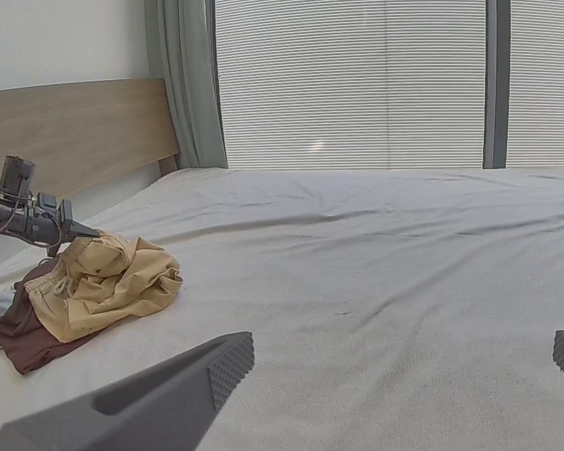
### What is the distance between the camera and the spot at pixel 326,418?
39.4 cm

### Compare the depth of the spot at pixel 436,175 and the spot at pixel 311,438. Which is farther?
the spot at pixel 436,175

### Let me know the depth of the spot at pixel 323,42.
141.0 cm

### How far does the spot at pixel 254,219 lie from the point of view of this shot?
102.5 cm

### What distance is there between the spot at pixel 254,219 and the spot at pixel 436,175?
75.3 cm

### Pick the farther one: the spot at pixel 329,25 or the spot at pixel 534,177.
the spot at pixel 329,25

